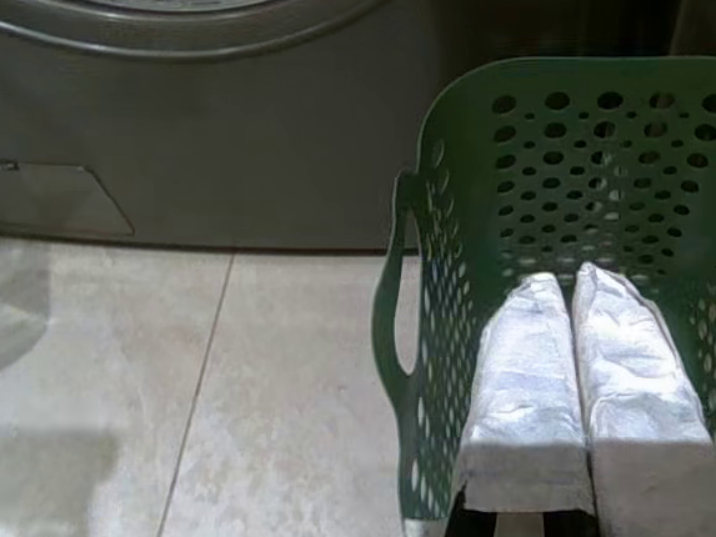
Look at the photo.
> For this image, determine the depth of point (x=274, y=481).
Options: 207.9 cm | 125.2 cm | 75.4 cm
75.4 cm
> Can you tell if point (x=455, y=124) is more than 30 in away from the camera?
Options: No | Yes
No
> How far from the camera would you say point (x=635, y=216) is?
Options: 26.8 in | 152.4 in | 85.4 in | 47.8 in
26.8 in
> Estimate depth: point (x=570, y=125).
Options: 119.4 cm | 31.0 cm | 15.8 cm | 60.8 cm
60.8 cm
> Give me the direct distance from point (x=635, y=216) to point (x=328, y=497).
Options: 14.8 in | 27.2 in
14.8 in
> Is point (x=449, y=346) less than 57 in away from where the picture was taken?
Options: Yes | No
Yes
